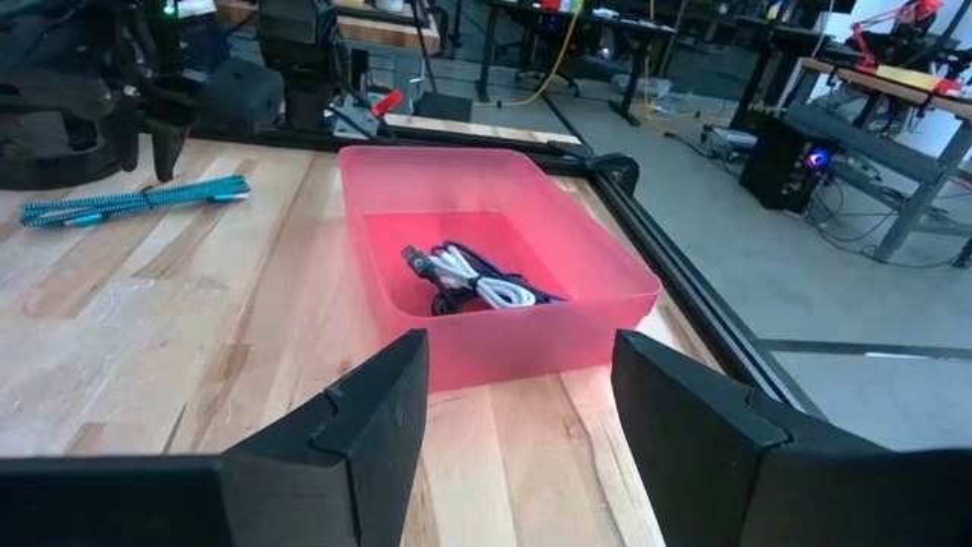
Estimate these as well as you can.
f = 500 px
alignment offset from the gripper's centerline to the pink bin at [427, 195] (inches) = 2.7 to the left, 1.8 down
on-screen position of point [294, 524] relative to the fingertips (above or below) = below
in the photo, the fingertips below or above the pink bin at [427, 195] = below
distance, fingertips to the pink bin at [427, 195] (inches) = 16.3
